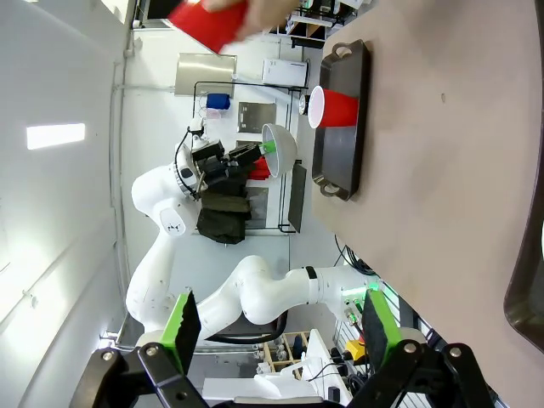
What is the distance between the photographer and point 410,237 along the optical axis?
1.716 feet

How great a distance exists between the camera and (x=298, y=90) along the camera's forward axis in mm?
4498

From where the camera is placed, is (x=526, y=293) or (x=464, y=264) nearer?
(x=526, y=293)

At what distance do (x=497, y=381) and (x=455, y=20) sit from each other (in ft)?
1.66

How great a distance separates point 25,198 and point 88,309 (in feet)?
5.80

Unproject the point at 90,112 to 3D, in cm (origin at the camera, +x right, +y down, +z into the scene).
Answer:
(-222.3, -126.5, 333.3)

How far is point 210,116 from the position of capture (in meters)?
4.44

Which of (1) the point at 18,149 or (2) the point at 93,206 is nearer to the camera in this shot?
(1) the point at 18,149

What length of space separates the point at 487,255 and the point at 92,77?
4.23 metres

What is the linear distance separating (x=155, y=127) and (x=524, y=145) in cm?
470.9

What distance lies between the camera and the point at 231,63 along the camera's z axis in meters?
4.25

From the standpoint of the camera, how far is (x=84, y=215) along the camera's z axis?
3.34 m

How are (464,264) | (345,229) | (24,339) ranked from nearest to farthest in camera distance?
1. (464,264)
2. (345,229)
3. (24,339)

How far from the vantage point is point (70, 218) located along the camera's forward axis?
304.6 cm

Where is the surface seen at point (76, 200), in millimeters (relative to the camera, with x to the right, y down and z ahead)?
(-2220, -151, 3157)

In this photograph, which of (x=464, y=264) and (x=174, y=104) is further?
(x=174, y=104)

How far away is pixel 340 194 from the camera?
2.686 feet

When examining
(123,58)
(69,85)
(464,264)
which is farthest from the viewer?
(123,58)

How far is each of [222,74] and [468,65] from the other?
4470mm

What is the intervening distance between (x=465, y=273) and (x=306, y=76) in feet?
14.99

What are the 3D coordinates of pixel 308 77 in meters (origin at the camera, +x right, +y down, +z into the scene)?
(0.623, -2.055, 4.386)

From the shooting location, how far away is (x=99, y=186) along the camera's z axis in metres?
3.71

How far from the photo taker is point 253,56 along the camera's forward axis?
4255mm
